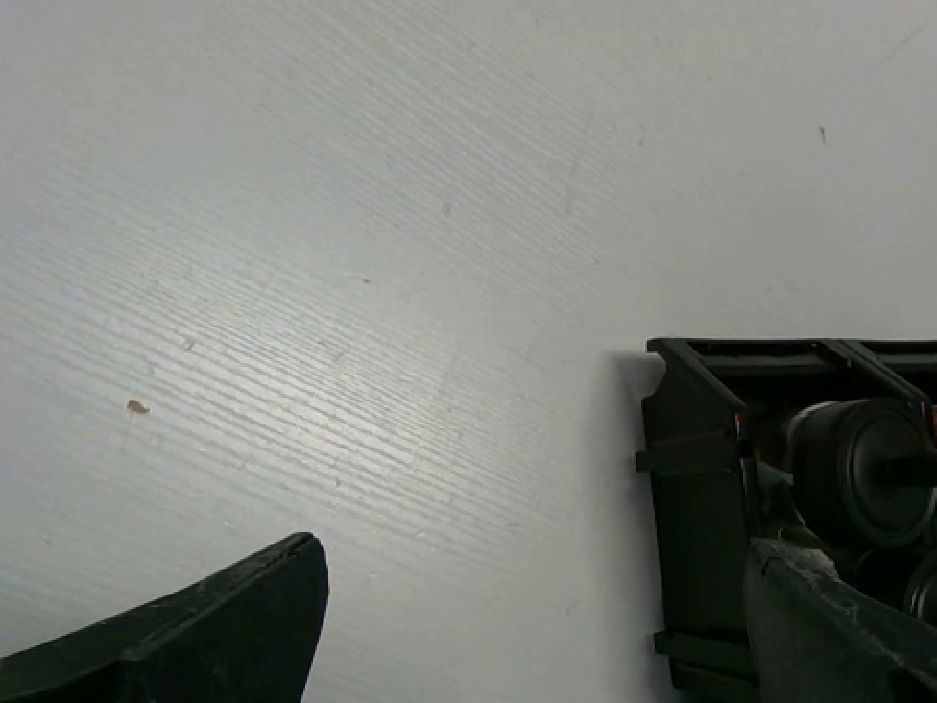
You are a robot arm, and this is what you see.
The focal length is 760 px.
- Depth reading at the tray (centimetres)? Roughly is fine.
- Looks like 33 cm.
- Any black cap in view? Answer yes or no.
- yes
